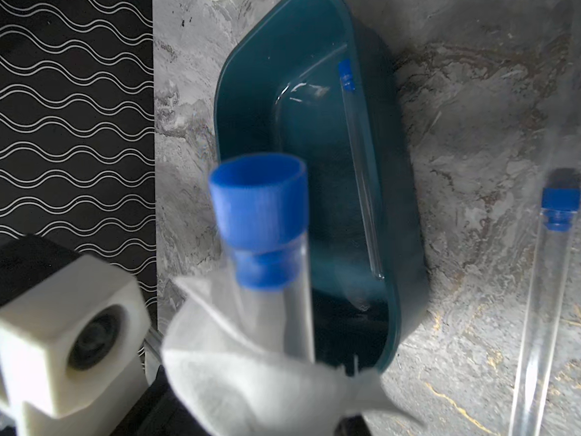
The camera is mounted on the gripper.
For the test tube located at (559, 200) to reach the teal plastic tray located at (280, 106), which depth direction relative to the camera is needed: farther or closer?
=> farther
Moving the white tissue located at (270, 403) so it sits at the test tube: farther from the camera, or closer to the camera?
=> farther
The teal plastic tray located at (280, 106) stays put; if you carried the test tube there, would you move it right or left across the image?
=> left
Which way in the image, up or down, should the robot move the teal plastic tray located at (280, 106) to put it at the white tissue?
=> down
